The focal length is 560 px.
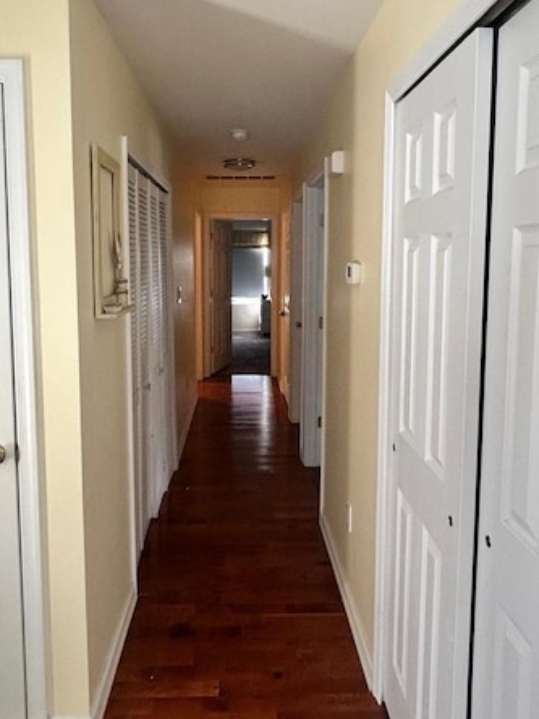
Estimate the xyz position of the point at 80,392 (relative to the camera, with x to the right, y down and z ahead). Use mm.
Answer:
(-577, 90, 1719)

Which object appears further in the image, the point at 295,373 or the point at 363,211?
the point at 295,373

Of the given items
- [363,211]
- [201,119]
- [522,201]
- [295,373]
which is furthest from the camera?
[295,373]

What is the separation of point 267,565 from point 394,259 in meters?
1.79

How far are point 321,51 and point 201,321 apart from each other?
14.7 feet

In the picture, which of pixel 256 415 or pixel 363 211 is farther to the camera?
pixel 256 415

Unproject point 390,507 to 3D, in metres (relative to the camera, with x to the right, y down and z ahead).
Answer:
(0.39, 0.47, 1.87)

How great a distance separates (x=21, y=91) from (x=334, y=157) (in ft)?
4.80

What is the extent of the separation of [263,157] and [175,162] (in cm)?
71

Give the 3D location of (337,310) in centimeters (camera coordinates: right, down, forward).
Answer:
(34, -26, 278)

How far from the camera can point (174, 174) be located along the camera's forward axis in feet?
13.9

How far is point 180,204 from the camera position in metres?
4.54

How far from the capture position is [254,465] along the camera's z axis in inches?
168

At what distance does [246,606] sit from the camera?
256cm

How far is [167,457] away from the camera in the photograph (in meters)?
3.83

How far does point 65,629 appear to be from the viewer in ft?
6.00

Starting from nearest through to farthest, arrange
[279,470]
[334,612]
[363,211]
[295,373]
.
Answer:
1. [363,211]
2. [334,612]
3. [279,470]
4. [295,373]

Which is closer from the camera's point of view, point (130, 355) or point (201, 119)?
point (130, 355)

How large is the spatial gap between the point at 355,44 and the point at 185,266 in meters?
3.05

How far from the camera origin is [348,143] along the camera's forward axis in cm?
240

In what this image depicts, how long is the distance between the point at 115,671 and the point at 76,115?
1943 mm

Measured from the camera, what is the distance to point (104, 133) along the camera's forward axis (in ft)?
6.45

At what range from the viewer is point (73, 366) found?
5.57 feet
